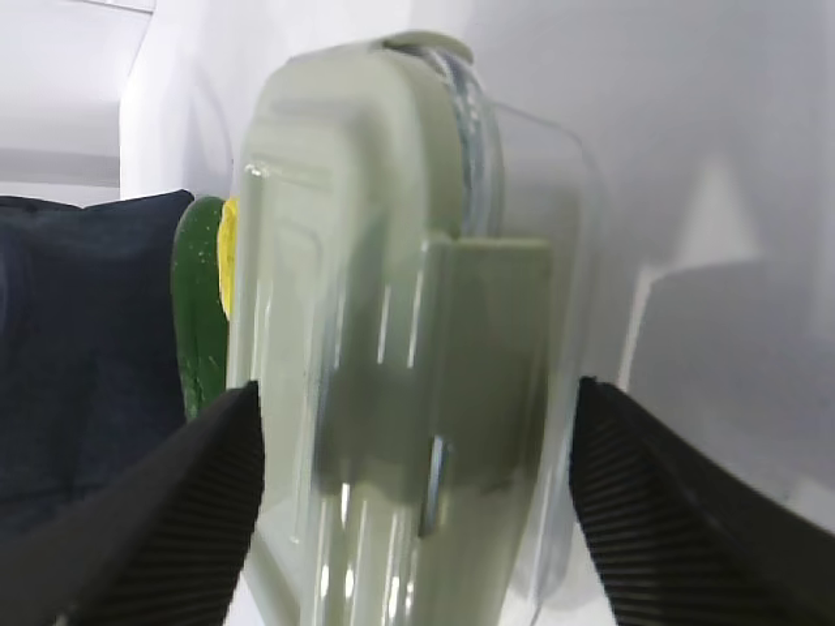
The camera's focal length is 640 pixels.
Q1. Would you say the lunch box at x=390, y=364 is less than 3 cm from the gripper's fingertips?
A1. yes

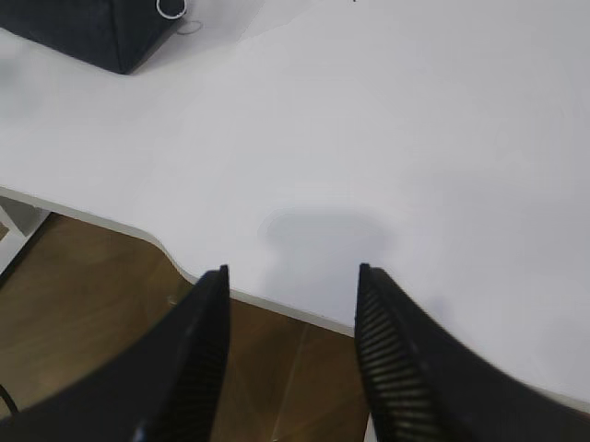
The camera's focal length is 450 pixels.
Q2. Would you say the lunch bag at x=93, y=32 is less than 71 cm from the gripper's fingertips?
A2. yes

